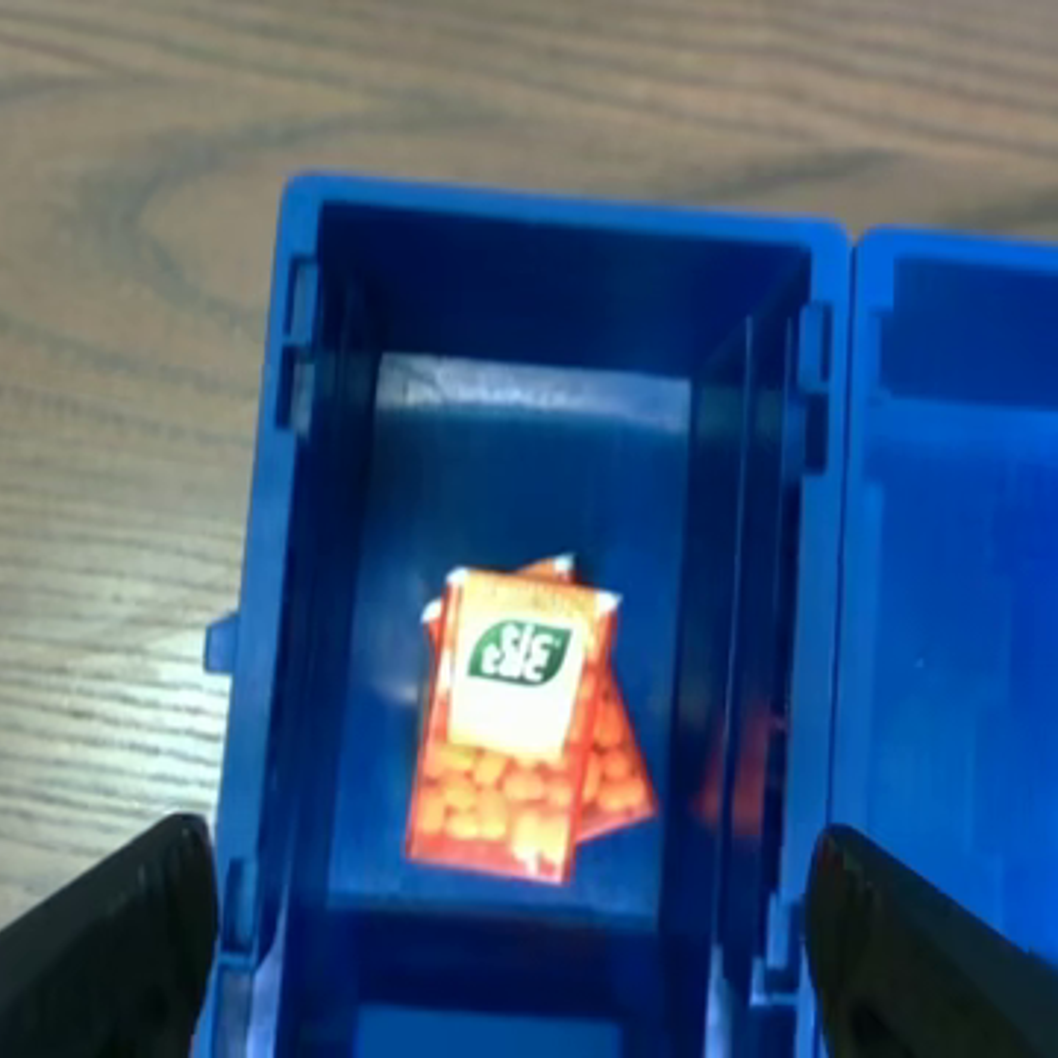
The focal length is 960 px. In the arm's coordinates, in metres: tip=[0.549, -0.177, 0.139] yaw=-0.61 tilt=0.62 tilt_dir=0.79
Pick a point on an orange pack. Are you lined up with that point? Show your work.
Orange pack: pixel (518, 739)
Spot straight below the gripper: (465, 777)
Error right in the image ≈ 0.010 m
Error up in the image ≈ 0.008 m
Image right, in the arm's axes = (cos(yaw), sin(yaw)) = (cos(-0.61), sin(-0.61)) = (0.820, -0.573)
Image up, in the arm's axes = (-sin(yaw), cos(yaw)) = (0.573, 0.820)
Move = error right * image right + error up * image up = 0.010 * (0.820, -0.573) + 0.008 * (0.573, 0.820) = (0.013, 0.001) m
New position = tip + move = (0.549, -0.177) + (0.013, 0.001) = (0.562, -0.176) m
Distance to move = sqrt(0.013^2 + 0.001^2) = 0.013 m
Lined up (within 0.02 m)? 0.013 < 0.02, so yes
